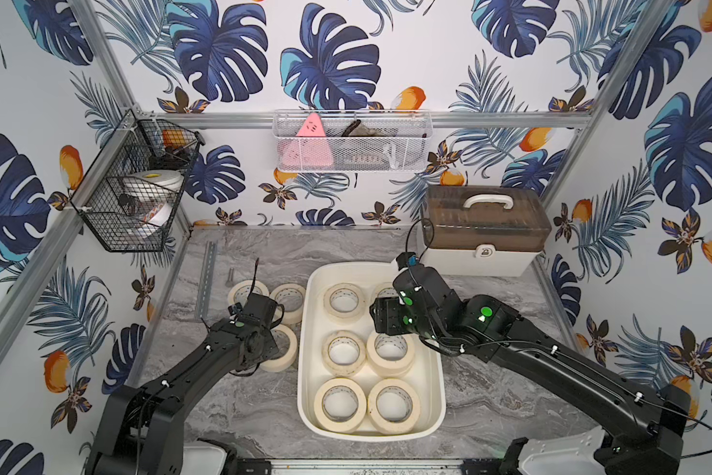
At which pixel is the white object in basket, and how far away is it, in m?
(146, 194), 0.822 m
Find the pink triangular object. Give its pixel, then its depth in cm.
(310, 148), 88.6 cm
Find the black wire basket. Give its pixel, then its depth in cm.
(130, 194), 82.4 cm
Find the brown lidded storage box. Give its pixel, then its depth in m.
(487, 231), 0.970 m
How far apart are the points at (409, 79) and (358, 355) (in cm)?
69.5
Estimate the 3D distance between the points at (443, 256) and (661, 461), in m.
0.680
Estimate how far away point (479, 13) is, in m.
0.776
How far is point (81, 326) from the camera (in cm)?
77.5
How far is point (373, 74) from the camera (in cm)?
87.1
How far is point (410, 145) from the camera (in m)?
0.958
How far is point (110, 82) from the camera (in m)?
0.853
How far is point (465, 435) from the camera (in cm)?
82.4
